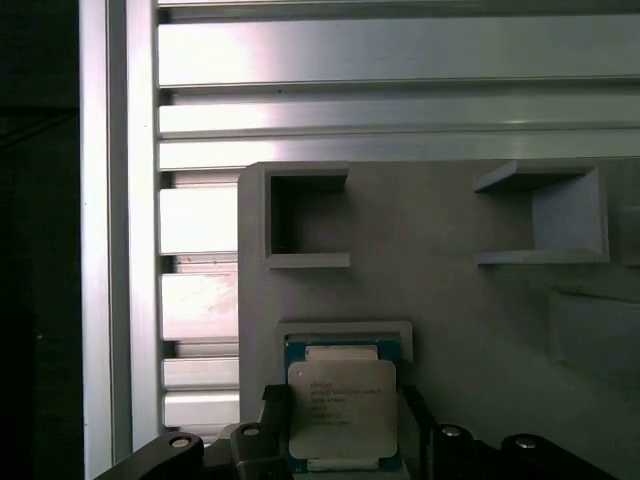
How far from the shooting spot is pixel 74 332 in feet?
3.329

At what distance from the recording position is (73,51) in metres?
1.047

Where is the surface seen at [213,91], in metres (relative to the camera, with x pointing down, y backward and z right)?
(-0.074, -0.191, -0.051)

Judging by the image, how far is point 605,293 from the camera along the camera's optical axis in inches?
7.13

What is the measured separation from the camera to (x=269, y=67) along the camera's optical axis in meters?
0.190

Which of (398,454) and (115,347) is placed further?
(115,347)

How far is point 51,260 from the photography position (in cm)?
102.5

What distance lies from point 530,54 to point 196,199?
17.6 cm

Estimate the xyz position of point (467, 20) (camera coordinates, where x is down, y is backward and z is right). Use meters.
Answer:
(-0.109, -0.191, 0.073)

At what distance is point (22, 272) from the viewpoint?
3.353 ft

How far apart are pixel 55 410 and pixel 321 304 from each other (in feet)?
3.741

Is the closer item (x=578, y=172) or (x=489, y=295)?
(x=578, y=172)

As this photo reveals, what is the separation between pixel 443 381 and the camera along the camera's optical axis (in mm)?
179

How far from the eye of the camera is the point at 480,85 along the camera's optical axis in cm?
19.1

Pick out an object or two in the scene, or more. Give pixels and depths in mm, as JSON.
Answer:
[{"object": "cpu", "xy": [342, 408], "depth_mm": 151}]

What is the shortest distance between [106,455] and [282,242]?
0.130 m

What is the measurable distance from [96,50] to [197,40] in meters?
0.048
